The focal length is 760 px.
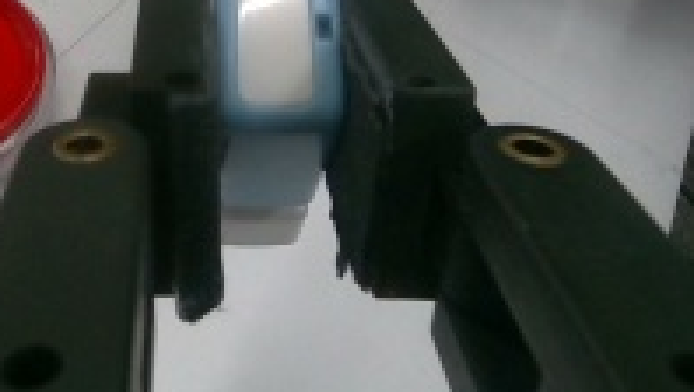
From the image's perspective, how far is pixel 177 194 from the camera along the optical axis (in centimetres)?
8.5

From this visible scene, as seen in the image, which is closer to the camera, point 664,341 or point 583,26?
point 664,341

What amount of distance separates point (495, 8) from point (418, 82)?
25.3cm

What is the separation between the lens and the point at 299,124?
0.10m

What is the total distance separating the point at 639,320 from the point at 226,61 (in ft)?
0.19

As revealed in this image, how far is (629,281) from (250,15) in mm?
57

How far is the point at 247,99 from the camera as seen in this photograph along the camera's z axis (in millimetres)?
96

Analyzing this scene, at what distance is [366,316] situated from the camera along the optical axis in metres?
0.22

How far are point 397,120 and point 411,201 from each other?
1.1cm

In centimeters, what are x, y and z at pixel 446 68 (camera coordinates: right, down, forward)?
(1.1, -1.5, 9.0)

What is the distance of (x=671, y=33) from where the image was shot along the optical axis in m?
0.36

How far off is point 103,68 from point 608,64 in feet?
0.68

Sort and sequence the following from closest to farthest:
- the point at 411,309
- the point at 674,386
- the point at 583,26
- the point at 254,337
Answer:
the point at 674,386
the point at 254,337
the point at 411,309
the point at 583,26

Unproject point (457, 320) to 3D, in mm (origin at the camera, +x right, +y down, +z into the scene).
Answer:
(12, 13, 89)

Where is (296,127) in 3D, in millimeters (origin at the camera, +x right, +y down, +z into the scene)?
(-7, -9, 98)

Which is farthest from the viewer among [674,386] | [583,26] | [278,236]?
[583,26]

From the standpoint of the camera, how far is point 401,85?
85 mm

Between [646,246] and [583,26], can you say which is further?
[583,26]

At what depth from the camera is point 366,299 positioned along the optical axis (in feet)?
0.74

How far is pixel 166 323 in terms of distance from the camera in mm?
198

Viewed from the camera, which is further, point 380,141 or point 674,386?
point 380,141

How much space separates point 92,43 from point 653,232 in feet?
0.68

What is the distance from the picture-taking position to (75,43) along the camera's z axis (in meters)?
0.24
